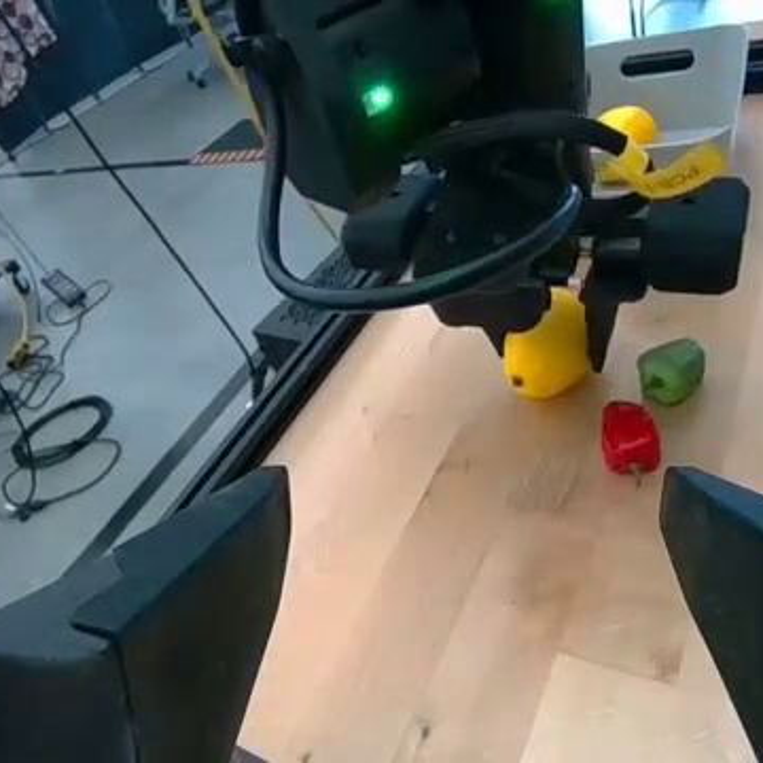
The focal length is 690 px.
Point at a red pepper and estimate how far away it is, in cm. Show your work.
Pixel: (630, 424)
Opposite edges: (631, 403), (631, 473)
Span in pixels = 473 − 403 = 70 px
Physical span ≈ 3.4 cm
Depth = focal length × physical span / span in pixels = 690 × 3.4 / 70 = 33.5 cm
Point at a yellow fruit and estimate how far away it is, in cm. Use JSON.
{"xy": [545, 350], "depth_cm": 36.6}
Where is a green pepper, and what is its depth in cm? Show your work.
Pixel: (672, 363)
Opposite edges: (642, 379), (704, 366)
Span in pixels = √((704 − 642)² + (379 − 366)²) = 63 px
Physical span ≈ 3.3 cm
Depth = focal length × physical span / span in pixels = 690 × 3.3 / 63 = 36.1 cm
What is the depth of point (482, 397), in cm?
41.0
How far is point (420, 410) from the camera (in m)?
0.417
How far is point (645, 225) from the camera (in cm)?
28.6
